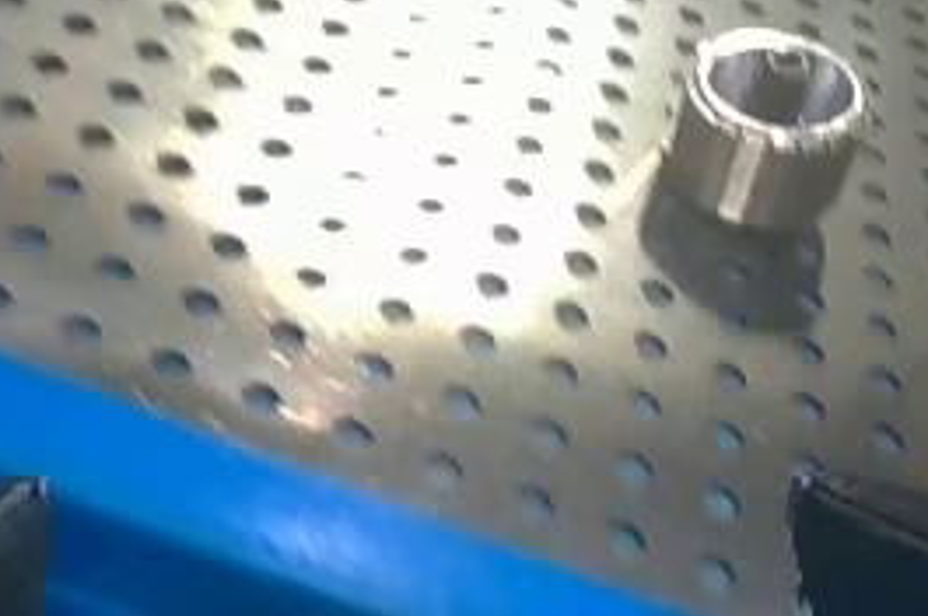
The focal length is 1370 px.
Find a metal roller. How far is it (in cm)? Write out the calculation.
Location: (772, 113)
Opposite edges: (681, 106), (853, 155)
Size in the image = sqrt((853 - 681)**2 + (155 - 106)**2) = 179 px
Physical size ~ 3.6 cm
Distance = focal length * physical size / size in the image = 1370 * 3.6 / 179 = 27.6 cm
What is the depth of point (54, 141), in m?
0.243
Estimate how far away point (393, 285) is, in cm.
24.0
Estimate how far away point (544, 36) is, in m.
0.311
